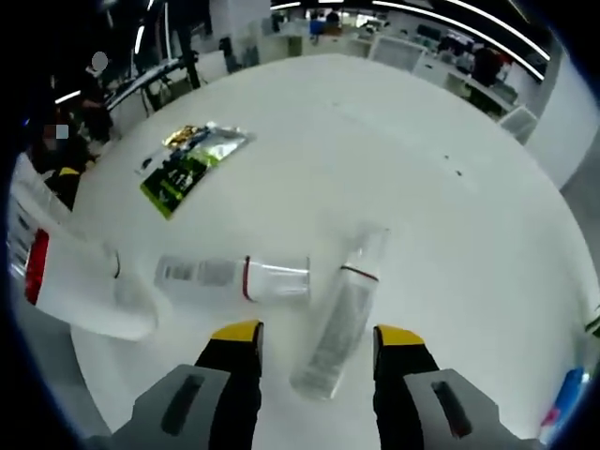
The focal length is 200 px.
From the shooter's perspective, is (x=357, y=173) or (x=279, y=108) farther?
(x=279, y=108)

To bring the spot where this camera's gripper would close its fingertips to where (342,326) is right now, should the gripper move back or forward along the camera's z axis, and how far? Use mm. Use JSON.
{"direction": "back", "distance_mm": 24}

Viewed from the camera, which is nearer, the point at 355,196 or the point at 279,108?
the point at 355,196

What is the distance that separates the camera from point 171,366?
10.5 cm

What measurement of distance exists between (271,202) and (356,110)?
23.2 cm

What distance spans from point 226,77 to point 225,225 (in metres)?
0.60

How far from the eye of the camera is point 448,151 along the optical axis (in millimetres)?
237

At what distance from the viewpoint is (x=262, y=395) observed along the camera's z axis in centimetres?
10.2

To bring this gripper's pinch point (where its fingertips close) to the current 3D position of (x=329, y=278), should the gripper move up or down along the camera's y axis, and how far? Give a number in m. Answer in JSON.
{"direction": "up", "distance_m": 0.022}

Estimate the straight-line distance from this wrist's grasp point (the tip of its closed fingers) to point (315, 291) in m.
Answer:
0.02

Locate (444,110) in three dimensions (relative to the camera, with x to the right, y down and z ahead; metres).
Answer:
(0.324, -0.305, 0.334)

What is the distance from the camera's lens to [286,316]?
0.13 metres

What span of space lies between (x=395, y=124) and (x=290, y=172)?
0.20 meters

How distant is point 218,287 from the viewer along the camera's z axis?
0.372 ft

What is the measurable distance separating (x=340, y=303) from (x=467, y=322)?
0.13m

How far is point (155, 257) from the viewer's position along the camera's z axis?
0.15m

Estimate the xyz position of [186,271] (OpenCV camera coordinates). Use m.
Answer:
(-0.089, 0.026, 0.117)

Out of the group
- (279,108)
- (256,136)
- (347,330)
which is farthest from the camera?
(279,108)

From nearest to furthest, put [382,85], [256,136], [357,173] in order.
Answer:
[357,173]
[256,136]
[382,85]

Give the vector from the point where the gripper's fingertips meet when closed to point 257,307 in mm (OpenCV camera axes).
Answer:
(-52, -2, 8)

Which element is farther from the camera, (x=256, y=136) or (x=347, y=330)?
(x=256, y=136)

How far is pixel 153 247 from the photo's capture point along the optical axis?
15.7 centimetres

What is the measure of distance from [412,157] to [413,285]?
0.548ft

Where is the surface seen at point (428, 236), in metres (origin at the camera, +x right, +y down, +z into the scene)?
(0.109, 0.002, 0.164)

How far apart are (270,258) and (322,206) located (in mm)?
65

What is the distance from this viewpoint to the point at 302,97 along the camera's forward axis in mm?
304

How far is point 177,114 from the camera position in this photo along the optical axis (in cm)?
31.8
